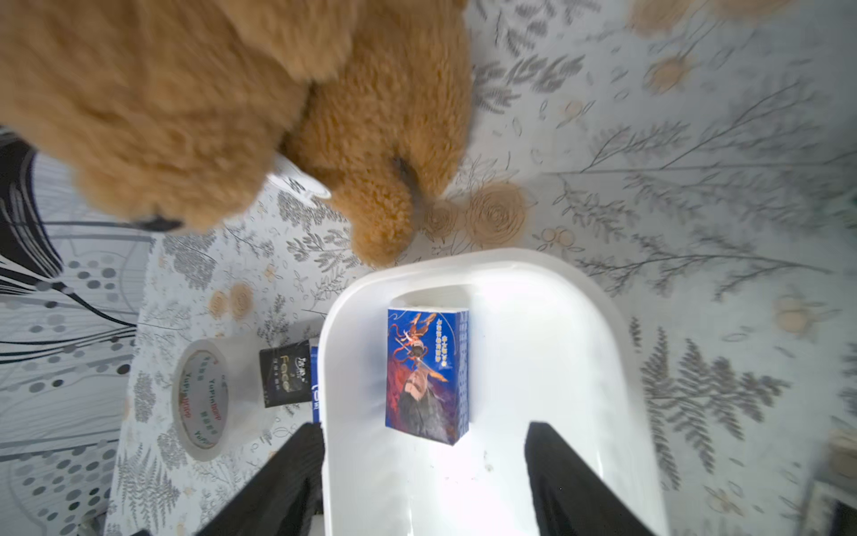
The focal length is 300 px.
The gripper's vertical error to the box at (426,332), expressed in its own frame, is 1.1 inches down.
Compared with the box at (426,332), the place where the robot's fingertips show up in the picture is lower.
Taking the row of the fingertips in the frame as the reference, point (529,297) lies above it.
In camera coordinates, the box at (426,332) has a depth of 7.4 inches.
